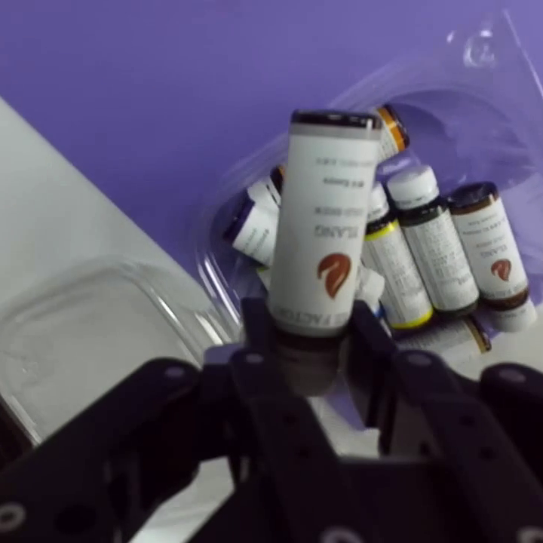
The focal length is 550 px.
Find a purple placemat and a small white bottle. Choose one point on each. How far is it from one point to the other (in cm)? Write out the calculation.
Purple placemat: pixel (154, 84), depth ≈ 27.3 cm
Small white bottle: pixel (335, 138), depth ≈ 14.1 cm
Gap in the image plane ≈ 8.3 cm
Depth gap = 27.3 - 14.1 = 13.2 cm
Distance = √(gap in the image plane² + depth gap²) = √(8.3² + 13.2²) = 15.6 cm
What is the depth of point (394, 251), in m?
0.252
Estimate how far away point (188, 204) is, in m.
0.294
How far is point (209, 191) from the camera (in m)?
0.291
